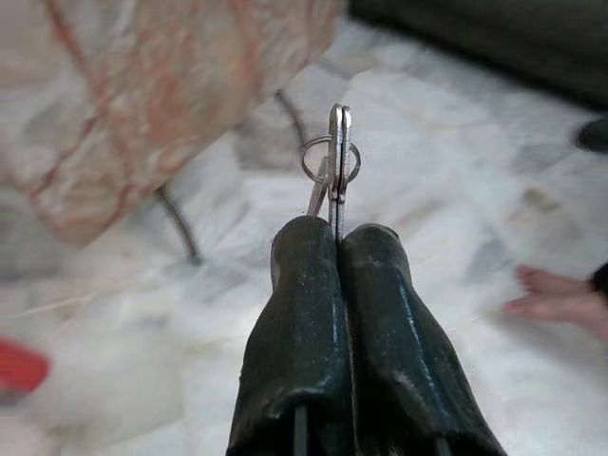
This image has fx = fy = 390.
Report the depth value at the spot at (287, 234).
3.5 in
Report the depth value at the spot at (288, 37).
34.0 in
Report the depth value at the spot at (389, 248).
3.3 in
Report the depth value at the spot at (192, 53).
25.0 in
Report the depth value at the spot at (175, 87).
25.2 in
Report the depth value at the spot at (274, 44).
32.6 in
